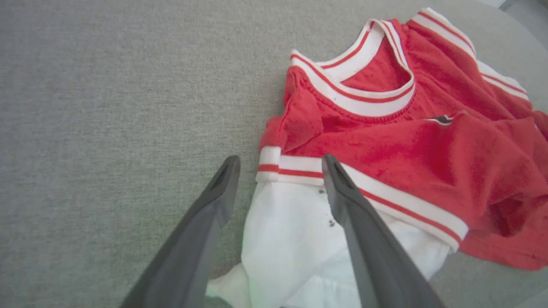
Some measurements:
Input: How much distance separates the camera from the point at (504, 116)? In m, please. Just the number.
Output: 0.186
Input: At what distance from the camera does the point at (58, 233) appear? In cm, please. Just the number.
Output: 9.9
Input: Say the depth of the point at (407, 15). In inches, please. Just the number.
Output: 10.3
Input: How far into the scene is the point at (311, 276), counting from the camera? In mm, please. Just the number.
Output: 112
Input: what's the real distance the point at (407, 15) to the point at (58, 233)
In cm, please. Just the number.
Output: 38.9
